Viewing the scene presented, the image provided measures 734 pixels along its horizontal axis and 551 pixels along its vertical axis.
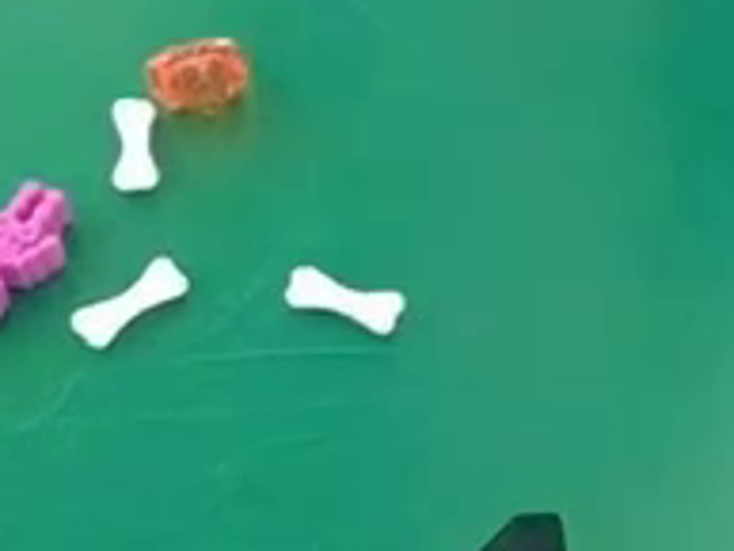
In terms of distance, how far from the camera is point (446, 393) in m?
0.271

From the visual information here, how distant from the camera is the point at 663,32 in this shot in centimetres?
32.9

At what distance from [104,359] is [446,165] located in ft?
0.303

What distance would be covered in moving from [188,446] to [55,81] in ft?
0.363

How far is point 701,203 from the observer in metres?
0.297

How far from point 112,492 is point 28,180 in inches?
3.40

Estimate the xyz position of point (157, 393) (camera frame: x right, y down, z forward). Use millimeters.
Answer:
(-44, 26, 276)

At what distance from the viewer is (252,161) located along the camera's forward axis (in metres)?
0.311

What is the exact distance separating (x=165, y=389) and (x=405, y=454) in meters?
0.054

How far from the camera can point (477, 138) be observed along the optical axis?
312 millimetres

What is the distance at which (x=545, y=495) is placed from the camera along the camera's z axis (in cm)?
25.6

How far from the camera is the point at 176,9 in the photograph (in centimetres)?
34.2

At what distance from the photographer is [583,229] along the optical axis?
0.965ft

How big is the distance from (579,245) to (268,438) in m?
0.086

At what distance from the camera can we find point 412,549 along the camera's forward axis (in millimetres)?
252

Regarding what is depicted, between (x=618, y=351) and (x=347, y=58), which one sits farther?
(x=347, y=58)

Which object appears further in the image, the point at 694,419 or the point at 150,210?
the point at 150,210

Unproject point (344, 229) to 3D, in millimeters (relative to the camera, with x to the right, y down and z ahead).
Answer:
(-4, -10, 298)

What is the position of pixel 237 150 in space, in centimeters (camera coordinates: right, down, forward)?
(-3.0, -3.0, 31.3)

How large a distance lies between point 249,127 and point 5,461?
101 millimetres
